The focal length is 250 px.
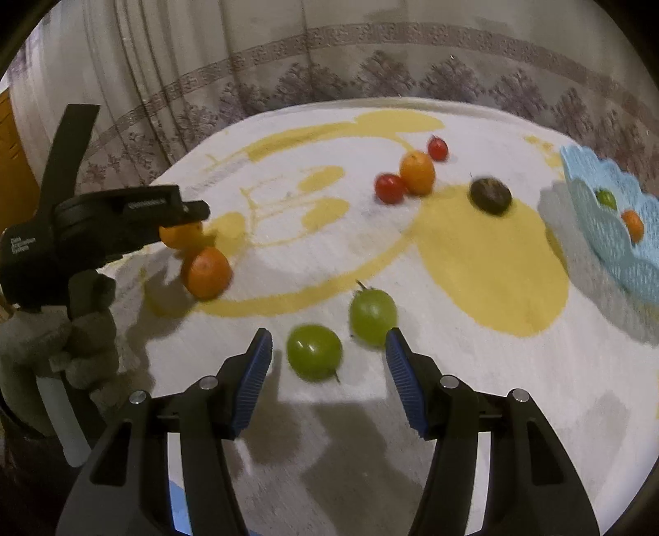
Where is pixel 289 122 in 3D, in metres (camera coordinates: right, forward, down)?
(-0.067, 0.396, -0.264)

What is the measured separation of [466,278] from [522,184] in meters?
0.158

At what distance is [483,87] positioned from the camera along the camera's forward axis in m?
0.354

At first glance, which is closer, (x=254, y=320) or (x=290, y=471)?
(x=290, y=471)

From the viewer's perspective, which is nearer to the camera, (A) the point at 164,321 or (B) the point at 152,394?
(B) the point at 152,394

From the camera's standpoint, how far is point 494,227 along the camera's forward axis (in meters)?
0.175

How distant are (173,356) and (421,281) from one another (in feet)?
0.597

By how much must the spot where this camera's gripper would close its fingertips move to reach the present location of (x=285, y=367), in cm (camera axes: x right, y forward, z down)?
(-2.6, 0.9, 2.0)

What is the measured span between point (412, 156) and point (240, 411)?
21.7cm

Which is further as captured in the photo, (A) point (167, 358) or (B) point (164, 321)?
(B) point (164, 321)

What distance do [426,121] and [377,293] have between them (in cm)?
35.2

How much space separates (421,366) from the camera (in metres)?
0.081

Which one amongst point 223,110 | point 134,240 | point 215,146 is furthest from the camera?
point 223,110

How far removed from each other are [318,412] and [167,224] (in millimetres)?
147

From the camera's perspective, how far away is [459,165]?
0.239 meters

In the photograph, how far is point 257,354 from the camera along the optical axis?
98mm

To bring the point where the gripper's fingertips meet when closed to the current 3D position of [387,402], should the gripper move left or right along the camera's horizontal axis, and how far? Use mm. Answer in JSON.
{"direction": "right", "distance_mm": 30}

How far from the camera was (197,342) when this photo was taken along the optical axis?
0.157 metres

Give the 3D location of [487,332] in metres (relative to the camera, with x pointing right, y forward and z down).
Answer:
(0.095, 0.125, 0.037)

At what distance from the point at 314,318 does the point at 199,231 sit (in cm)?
13.2

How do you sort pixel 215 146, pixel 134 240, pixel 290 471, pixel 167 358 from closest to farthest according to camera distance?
1. pixel 290 471
2. pixel 167 358
3. pixel 134 240
4. pixel 215 146

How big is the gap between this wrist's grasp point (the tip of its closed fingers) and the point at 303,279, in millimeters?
59

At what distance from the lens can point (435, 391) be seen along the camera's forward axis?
2.66 inches

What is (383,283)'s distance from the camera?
16.3 cm

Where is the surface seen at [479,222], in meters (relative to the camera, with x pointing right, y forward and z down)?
(0.126, 0.181, -0.039)

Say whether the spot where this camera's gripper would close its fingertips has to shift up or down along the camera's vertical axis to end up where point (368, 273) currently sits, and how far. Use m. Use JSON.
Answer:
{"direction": "up", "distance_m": 0.034}

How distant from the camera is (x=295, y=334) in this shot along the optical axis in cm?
12.6
